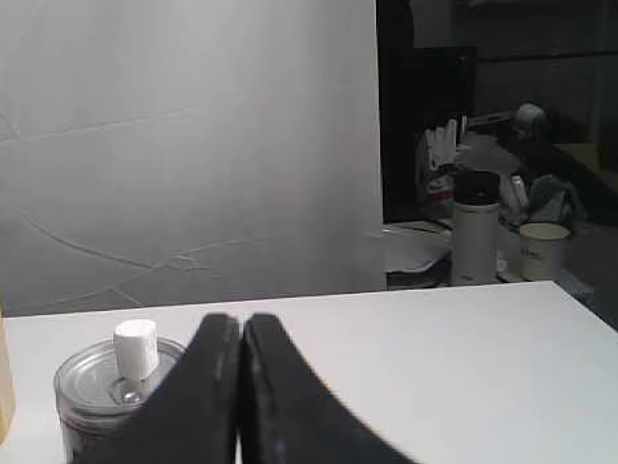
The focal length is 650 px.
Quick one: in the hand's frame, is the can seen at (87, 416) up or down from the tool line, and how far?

13.4 centimetres down.

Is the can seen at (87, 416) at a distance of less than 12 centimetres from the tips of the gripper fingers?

No.

